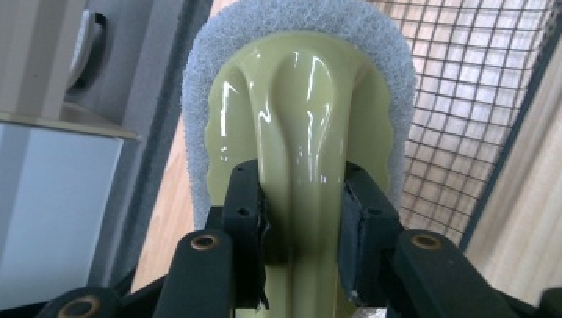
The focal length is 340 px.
Measured from the camera, the closer of pixel (152, 195) and pixel (237, 27) is pixel (237, 27).
Measured from the camera, the closer of the glossy olive-green handle at (298, 122) and pixel (528, 133) is the glossy olive-green handle at (298, 122).
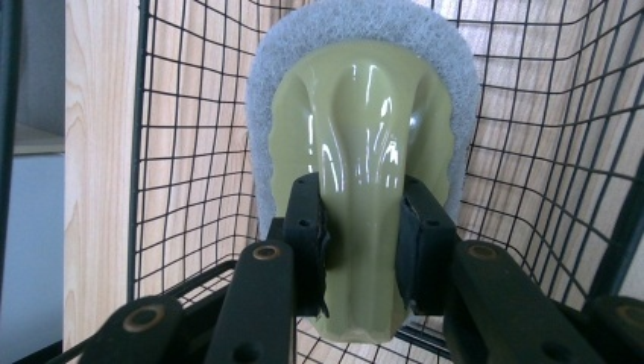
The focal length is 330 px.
Measured from the camera, the closer of pixel (489, 21) and pixel (70, 279) is pixel (489, 21).
Measured from the camera, the closer of pixel (486, 234) and the scrubber at (365, 91) is the scrubber at (365, 91).
